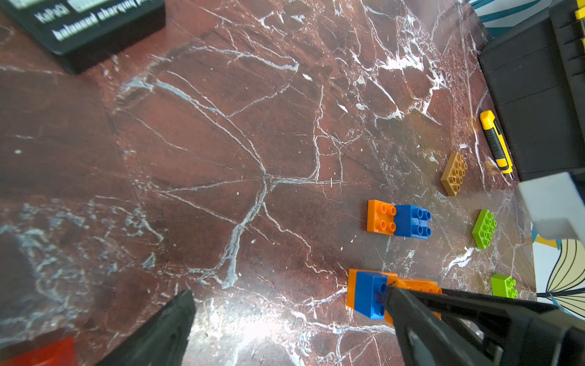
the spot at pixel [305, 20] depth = 207 mm
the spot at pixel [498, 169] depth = 437 mm
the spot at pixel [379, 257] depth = 224 mm
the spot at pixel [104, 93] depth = 121 mm
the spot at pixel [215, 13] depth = 161 mm
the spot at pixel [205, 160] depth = 145 mm
